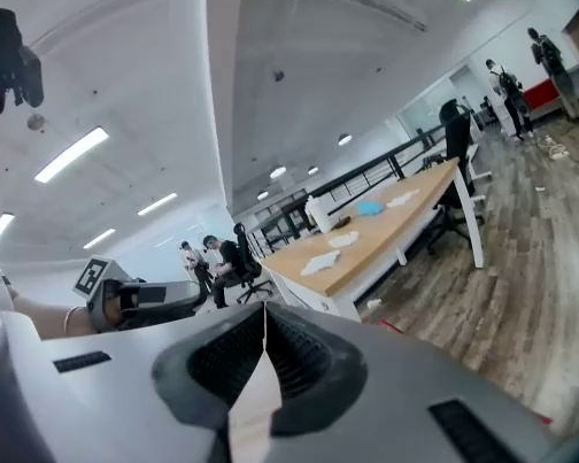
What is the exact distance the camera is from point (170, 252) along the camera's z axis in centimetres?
464.9

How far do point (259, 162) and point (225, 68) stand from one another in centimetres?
470.3

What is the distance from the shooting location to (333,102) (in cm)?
405.7

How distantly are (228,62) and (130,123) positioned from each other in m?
2.53

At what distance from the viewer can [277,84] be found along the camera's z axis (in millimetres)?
2767

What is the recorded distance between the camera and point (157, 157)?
315.8 cm

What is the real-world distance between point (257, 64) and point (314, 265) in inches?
130.06

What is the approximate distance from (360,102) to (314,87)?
2132mm

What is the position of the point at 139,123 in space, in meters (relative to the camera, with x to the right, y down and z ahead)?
(-2.573, -1.882, 2.025)

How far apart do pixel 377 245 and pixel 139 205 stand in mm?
6464

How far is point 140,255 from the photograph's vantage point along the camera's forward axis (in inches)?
170.06

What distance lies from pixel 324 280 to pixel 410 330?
0.92m

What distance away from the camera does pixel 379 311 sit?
120.2 cm

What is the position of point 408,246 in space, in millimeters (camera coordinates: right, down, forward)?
(1233, 166, 1660)

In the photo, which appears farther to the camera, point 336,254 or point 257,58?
point 257,58

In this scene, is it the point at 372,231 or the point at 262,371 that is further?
the point at 262,371

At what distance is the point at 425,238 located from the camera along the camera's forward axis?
170.6 centimetres

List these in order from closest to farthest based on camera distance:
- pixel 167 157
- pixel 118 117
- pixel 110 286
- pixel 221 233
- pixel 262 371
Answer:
pixel 110 286 → pixel 262 371 → pixel 118 117 → pixel 167 157 → pixel 221 233

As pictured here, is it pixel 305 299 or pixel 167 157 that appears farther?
pixel 167 157

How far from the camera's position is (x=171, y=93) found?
1.88 m

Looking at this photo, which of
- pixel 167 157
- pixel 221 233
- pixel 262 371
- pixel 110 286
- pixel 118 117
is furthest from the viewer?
pixel 221 233

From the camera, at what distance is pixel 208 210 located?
17.315 ft

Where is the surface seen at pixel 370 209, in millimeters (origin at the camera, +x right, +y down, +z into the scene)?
(388, -100, 801)
